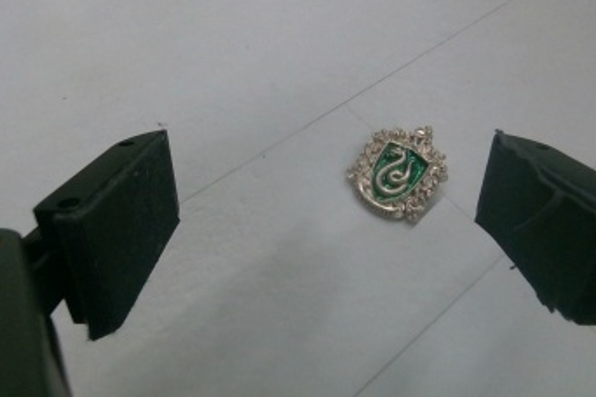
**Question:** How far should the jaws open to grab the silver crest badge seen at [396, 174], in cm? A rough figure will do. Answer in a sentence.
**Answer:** To fit around the silver crest badge seen at [396, 174], the fingers should spread 3 centimeters.

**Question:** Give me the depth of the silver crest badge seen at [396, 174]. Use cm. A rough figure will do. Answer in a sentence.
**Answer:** The distance from the camera to the silver crest badge seen at [396, 174] is 15 centimeters.

